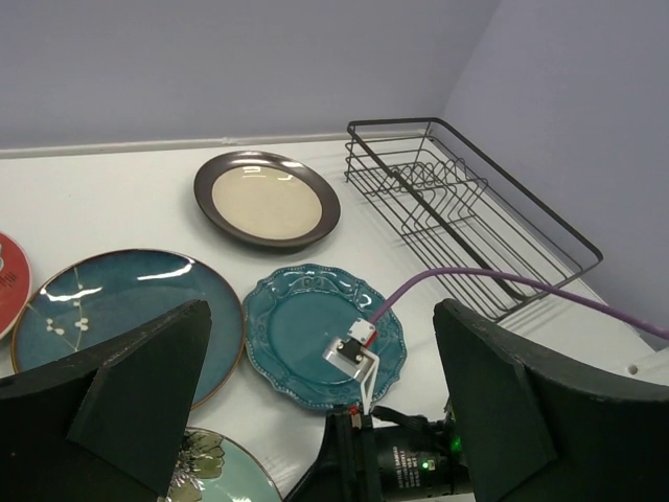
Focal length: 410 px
Does the red plate at pixel <15, 269> have to move left or right to be centred horizontally in the picture?
=> Right
Imagine sliding the red plate at pixel <15, 269> to where the dark teal plate at pixel <305, 305> is: how far left/right, up/down and forward/back does it go, by the camera's axes?
=> Right by 29.4cm, down by 4.9cm and forward by 10.1cm
